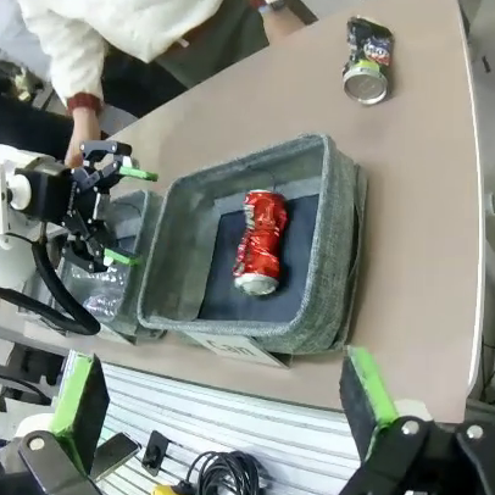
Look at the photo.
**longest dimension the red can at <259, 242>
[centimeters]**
Looks like 12.6 centimeters.

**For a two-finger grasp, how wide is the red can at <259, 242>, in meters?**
My estimate is 0.046 meters.

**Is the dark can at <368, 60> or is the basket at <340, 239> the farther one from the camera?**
The farther one is the dark can.

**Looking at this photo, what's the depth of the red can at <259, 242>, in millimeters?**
515 millimeters.

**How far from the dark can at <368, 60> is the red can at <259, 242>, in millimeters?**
It comes to 270 millimeters.

